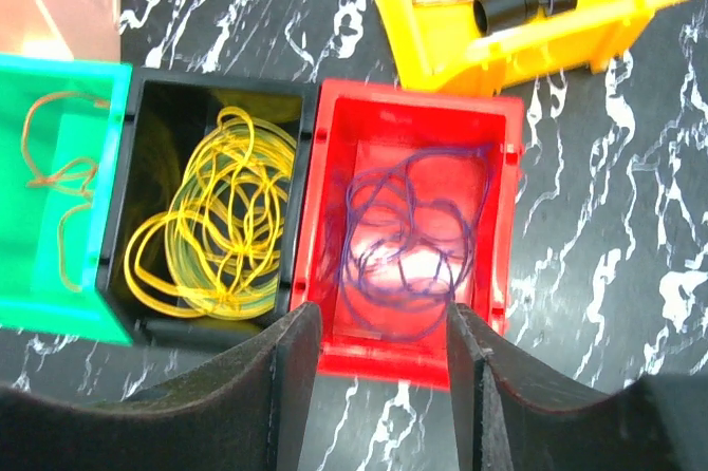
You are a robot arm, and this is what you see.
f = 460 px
1. Which object is closer to the gripper's fingertips, the yellow coil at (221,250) or the green bin at (13,293)?
The yellow coil
2. Which is farther from the robot gripper's fingertips: the yellow bin at (454,62), or the black bin at (174,105)?
The black bin
